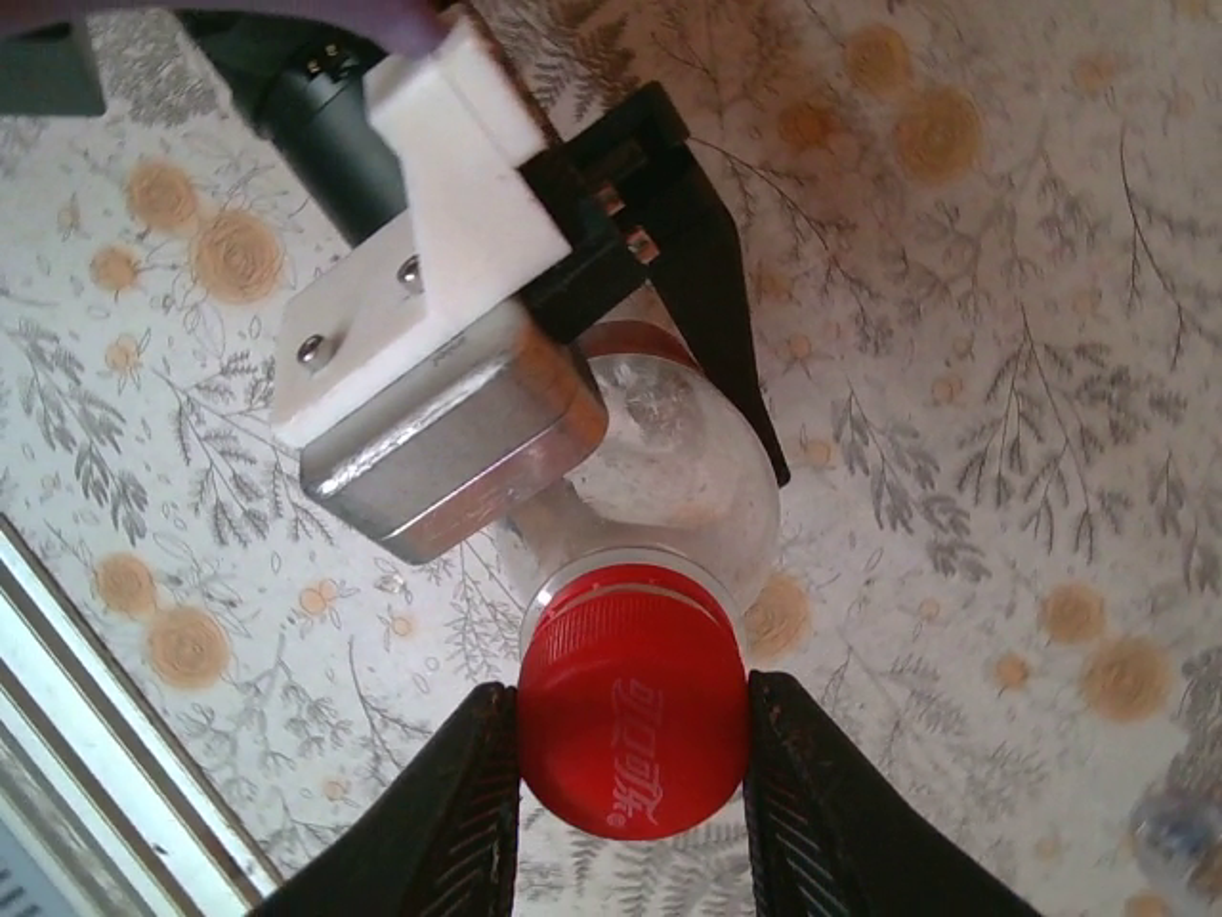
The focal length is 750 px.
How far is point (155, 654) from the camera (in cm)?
34.6
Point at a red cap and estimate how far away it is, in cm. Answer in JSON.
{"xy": [634, 736], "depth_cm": 9.2}
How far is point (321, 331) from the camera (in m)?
0.115
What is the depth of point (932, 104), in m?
0.310
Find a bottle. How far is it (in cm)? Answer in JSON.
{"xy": [638, 562], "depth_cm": 11.1}
